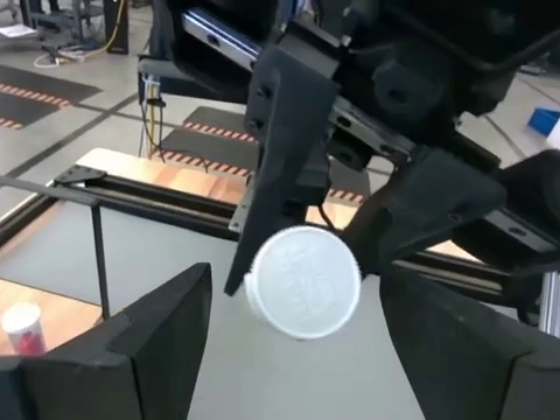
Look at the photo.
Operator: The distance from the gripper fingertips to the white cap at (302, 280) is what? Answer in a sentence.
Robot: Distance from the claw tips to the white cap at (302, 280) is estimated at 0.7 inches.
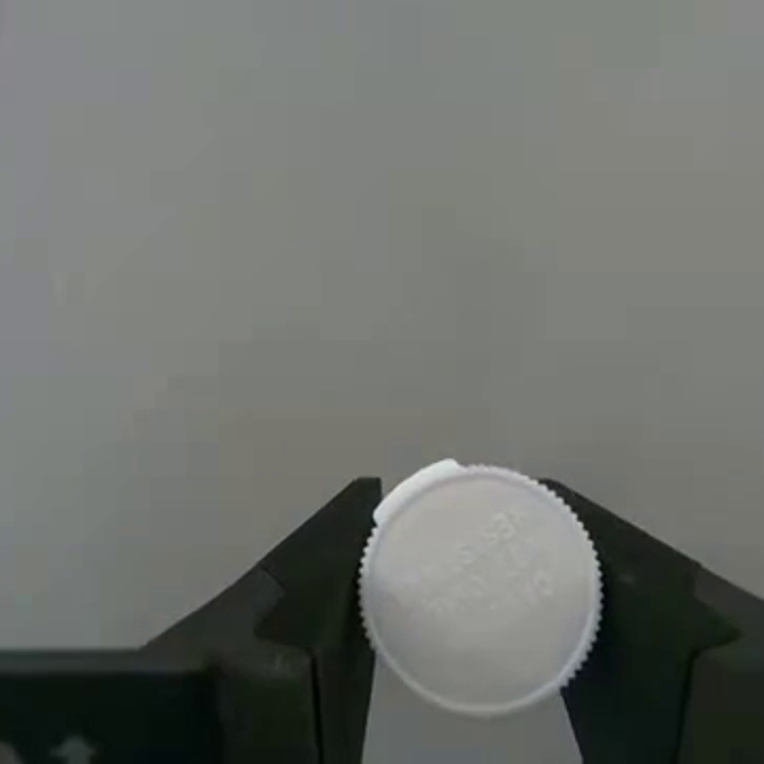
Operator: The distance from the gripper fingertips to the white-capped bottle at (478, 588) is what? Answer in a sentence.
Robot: Distance from the claw tips to the white-capped bottle at (478, 588) is estimated at 1.4 inches.
